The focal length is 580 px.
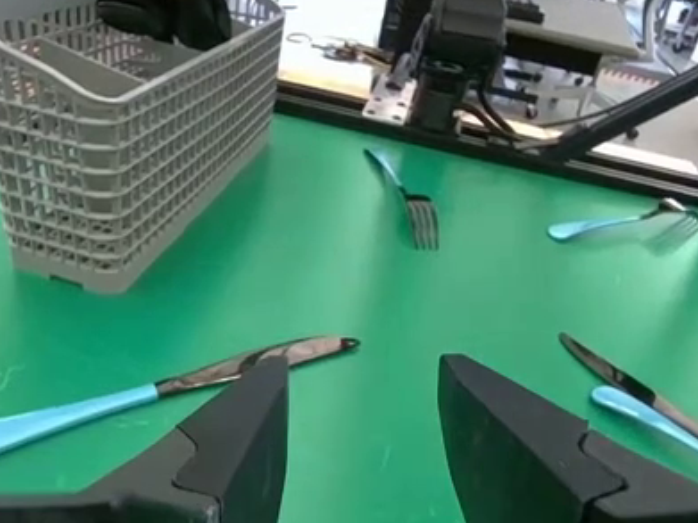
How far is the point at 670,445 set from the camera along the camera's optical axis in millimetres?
353

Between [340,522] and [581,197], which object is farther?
[581,197]

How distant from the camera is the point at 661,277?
0.526m

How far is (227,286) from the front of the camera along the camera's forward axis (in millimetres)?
405

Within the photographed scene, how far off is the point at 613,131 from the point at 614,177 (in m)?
0.051

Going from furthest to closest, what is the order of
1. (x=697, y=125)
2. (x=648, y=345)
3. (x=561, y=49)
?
(x=697, y=125), (x=561, y=49), (x=648, y=345)

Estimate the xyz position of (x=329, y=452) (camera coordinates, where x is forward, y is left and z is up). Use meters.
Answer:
(0.304, 0.011, -0.102)

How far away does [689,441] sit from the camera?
13.74 inches

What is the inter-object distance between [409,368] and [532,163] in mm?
394

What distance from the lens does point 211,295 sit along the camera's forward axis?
1.295 feet

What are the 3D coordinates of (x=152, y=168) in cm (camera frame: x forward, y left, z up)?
(36.7, 12.6, 5.9)

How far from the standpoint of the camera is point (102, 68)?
353mm

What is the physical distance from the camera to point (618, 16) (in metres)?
1.285

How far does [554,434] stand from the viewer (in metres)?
0.074

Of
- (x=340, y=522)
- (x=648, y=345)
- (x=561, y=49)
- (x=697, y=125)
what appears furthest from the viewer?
(x=697, y=125)

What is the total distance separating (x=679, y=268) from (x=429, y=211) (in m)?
0.238

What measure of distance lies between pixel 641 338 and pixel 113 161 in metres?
0.390

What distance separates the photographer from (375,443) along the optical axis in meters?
0.315

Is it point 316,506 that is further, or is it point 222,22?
point 222,22

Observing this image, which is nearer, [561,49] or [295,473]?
[295,473]

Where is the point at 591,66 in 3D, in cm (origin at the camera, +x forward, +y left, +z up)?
(112.3, -45.3, 36.4)

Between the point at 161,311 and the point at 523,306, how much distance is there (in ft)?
0.881

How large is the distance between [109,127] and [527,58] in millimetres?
1002
